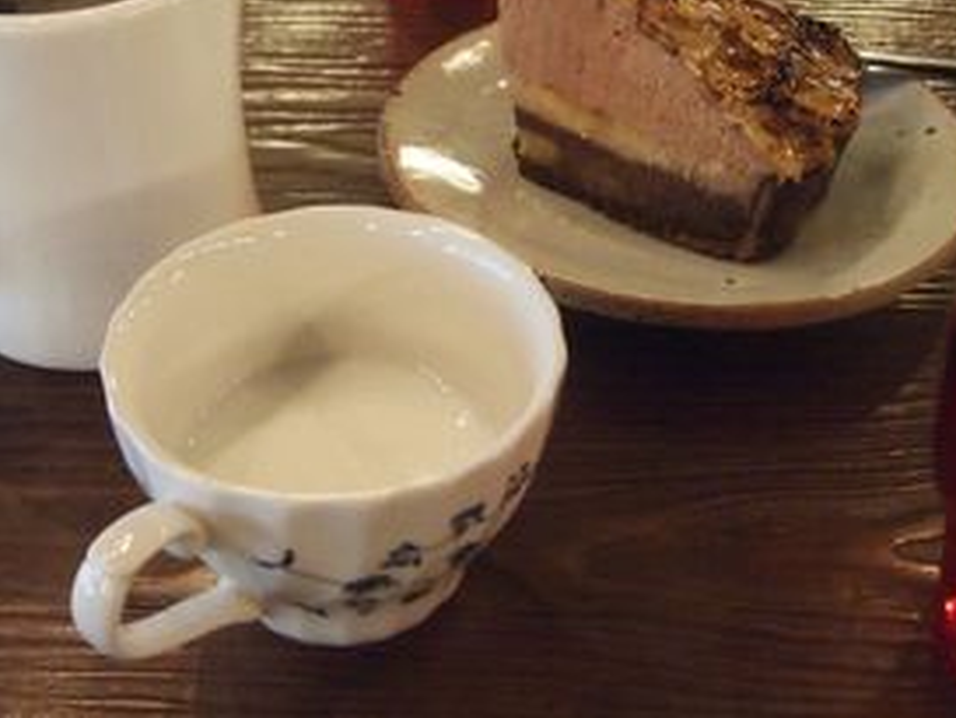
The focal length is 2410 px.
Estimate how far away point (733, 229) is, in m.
0.610
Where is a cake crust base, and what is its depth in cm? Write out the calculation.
Location: (667, 194)
Opposite edges: (516, 148), (796, 232)
Size in pixels = √((796 - 516)² + (232 - 148)²) = 292 px
Physical size ≈ 7.6 cm
Depth = focal length × physical size / size in pixels = 2410 × 7.6 / 292 = 62.7 cm
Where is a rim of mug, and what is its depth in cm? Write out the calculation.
Location: (316, 499)
Opposite edges: (103, 376), (565, 344)
Size in pixels = √((565 - 103)² + (376 - 344)²) = 463 px
Physical size ≈ 9.4 cm
Depth = focal length × physical size / size in pixels = 2410 × 9.4 / 463 = 48.9 cm
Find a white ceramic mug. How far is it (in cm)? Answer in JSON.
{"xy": [40, 117], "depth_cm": 54.2}
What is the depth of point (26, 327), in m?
0.576
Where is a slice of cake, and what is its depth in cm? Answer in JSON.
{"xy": [667, 82], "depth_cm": 61.8}
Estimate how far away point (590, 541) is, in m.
0.541
